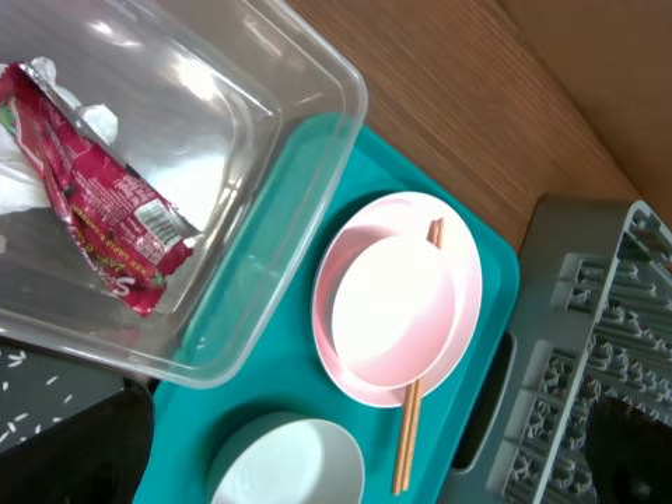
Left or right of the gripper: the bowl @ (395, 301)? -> right
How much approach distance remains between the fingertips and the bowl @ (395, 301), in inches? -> 10.7
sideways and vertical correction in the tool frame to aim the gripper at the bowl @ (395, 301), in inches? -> 0.8 right, 5.6 down
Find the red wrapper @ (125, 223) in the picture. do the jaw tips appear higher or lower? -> lower
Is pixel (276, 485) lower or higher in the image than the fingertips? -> lower
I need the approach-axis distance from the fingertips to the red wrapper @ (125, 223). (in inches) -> 6.8
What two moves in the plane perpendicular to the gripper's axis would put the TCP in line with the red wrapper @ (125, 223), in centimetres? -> 14.3 left, 2.8 down
